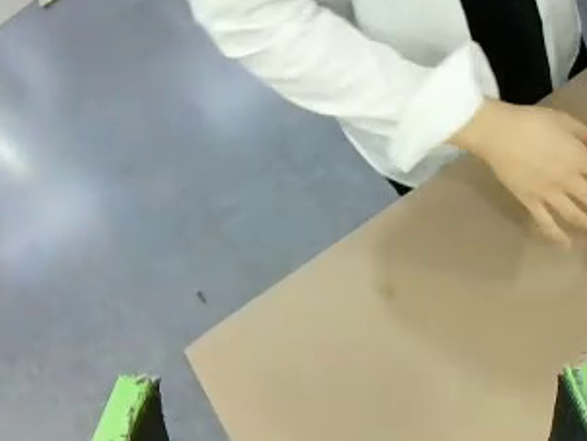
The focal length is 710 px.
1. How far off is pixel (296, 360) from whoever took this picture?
Looks like 83.6cm.
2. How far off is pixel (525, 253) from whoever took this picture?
Looks like 80.8cm.
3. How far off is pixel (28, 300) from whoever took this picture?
Looks like 224.2cm.
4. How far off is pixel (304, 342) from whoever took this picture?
Looks like 84.5cm.
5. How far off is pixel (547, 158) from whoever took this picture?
Looks like 67.9cm.
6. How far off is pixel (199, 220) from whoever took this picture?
Looks like 217.1cm.
